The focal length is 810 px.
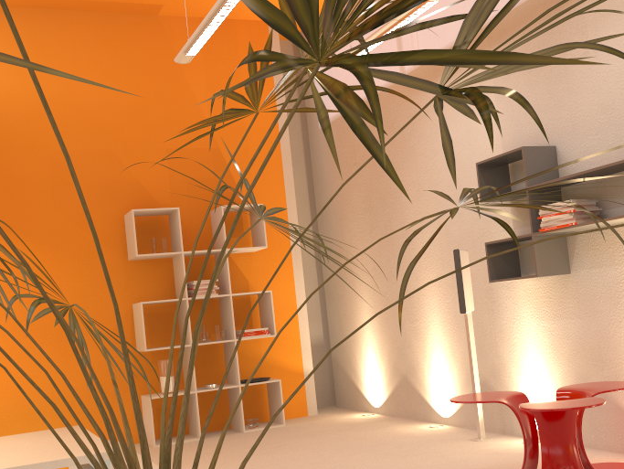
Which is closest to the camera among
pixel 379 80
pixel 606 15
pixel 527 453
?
pixel 527 453

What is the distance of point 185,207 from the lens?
7.45 meters

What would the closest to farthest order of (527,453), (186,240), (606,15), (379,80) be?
(527,453)
(606,15)
(379,80)
(186,240)

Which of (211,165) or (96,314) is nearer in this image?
(96,314)

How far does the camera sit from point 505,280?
16.7 ft

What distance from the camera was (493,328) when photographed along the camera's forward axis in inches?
222

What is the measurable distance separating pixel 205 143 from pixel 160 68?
0.79m

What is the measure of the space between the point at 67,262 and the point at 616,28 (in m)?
4.72

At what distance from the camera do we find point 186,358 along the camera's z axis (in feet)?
23.1

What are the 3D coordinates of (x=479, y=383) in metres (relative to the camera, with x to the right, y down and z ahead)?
(1.15, 1.02, 5.52)

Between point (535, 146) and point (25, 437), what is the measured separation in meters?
4.06

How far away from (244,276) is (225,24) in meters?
2.42

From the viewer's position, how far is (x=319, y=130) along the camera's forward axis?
8.13 meters

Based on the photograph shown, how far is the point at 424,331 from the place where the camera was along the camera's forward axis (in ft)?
21.3

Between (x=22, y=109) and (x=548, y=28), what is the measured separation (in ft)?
19.7

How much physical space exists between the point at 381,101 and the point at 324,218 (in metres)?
1.60

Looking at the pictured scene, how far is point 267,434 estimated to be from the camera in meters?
6.74

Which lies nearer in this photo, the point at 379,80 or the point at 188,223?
the point at 379,80

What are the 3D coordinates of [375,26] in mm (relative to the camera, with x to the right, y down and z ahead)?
(117, -383, 1521)

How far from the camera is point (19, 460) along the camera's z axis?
4712 mm

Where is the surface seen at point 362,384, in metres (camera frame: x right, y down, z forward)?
(0.47, 1.41, 7.57)

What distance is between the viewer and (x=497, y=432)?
5.66 m

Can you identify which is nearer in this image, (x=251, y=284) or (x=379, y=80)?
(x=379, y=80)
